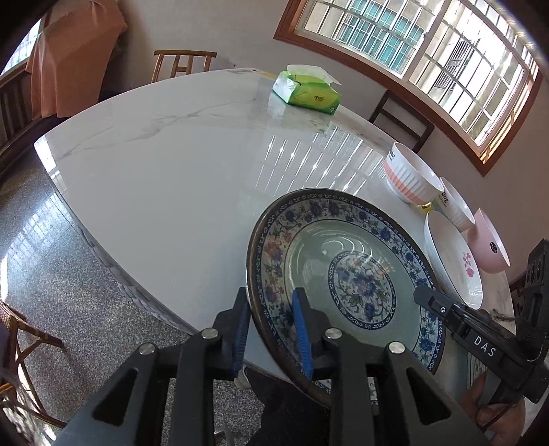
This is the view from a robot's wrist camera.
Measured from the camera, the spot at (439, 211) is 28.4 centimeters away.
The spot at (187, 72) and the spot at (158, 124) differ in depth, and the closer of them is the spot at (158, 124).
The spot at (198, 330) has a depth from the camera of 11.5 centimeters.
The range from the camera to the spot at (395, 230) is 19.6 centimeters.
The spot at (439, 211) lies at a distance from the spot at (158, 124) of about 46.4 centimeters.
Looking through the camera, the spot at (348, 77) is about 83.1 centimeters away.
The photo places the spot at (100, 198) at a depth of 14.0 centimeters.
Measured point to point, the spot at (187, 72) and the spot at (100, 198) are 131.6 centimeters apart.
